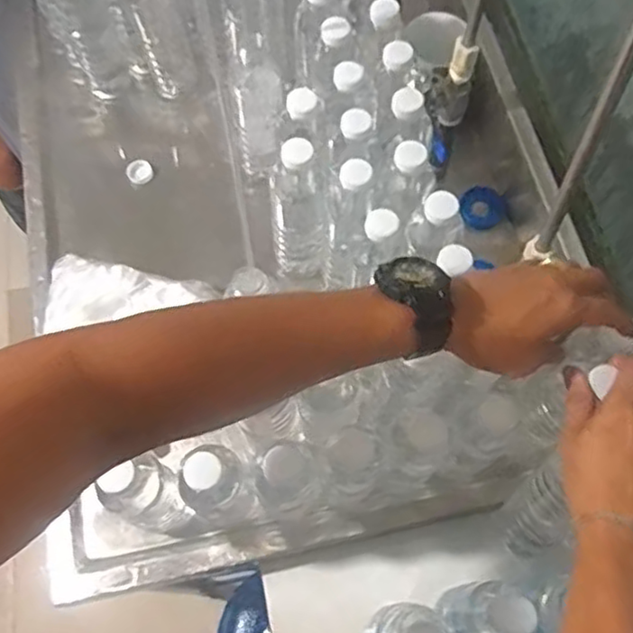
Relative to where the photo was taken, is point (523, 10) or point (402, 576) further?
point (523, 10)

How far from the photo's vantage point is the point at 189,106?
976 millimetres

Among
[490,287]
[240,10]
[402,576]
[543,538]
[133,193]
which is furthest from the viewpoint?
[133,193]

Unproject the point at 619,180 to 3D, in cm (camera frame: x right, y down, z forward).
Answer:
(35.8, -15.9, 79.3)

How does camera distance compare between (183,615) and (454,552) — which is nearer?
(454,552)

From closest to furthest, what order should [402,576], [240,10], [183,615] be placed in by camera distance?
[402,576] → [240,10] → [183,615]

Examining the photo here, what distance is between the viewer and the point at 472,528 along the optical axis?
74.9 centimetres

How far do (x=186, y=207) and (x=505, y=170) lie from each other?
0.43m

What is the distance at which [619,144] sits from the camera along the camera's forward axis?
30.68 inches

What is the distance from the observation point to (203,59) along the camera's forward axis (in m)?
0.98

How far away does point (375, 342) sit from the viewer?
17.77 inches

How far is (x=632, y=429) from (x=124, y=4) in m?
0.79

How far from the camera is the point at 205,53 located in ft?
3.21

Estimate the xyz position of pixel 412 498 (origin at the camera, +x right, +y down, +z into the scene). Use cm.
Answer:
(10.6, 20.1, 72.3)

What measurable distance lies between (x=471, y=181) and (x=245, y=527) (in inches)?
20.85

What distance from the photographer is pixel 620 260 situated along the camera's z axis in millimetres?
796

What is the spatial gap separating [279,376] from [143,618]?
4.317 feet

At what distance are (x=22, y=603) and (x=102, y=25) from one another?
4.213 ft

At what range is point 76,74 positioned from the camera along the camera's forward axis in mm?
998

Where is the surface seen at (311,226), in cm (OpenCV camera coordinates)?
(-0.5, -10.0, 75.3)

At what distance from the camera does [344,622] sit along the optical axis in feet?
2.38

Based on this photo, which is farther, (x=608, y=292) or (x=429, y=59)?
(x=429, y=59)

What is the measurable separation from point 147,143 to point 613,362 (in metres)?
0.68
